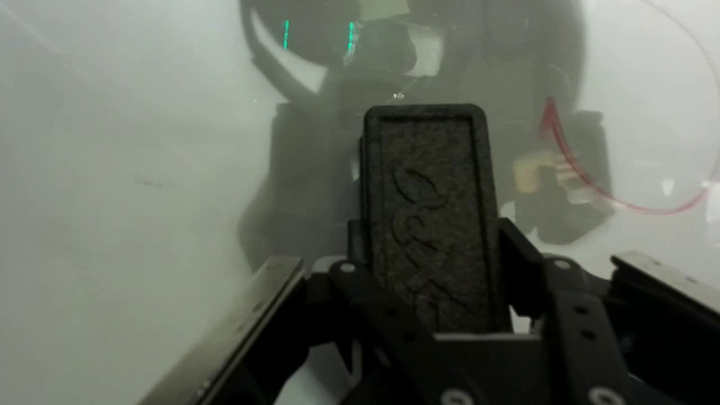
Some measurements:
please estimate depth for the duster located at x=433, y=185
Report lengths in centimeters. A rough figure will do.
16cm
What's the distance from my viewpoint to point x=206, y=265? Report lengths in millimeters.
182mm
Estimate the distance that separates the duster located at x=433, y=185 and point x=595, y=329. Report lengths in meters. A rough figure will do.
0.08m
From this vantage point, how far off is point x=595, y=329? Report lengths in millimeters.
90mm
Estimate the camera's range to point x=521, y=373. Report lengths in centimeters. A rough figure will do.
9cm
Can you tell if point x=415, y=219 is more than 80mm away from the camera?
yes
